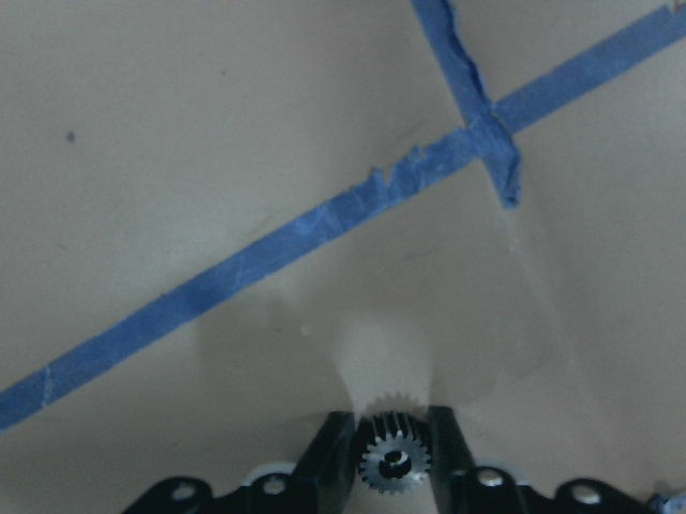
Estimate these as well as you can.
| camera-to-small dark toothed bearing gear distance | 14.7 centimeters |
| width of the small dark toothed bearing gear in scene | 2.0 centimeters |
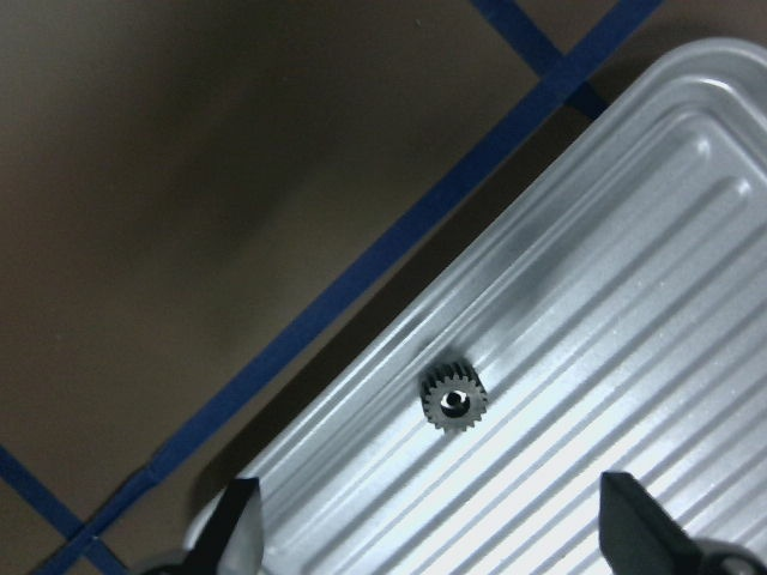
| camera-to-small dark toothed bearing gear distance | 19.1 centimeters |
